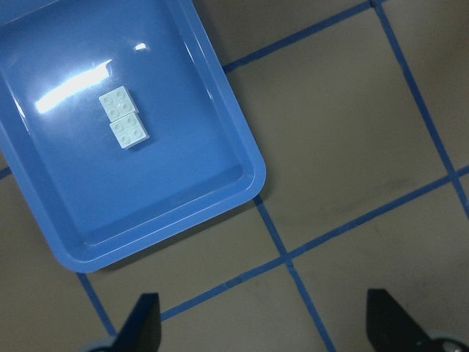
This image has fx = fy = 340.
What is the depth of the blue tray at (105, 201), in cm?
38.4
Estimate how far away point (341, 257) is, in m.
0.432
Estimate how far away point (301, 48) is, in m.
0.417
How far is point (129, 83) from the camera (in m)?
0.411
